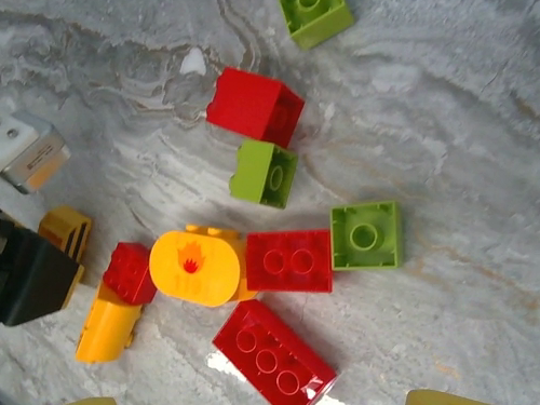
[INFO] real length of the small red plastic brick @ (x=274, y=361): 6.4 cm.
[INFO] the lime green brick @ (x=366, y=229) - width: 3.3 cm.
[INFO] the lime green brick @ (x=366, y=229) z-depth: 20.6 cm.
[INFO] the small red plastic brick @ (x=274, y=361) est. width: 3.5 cm.
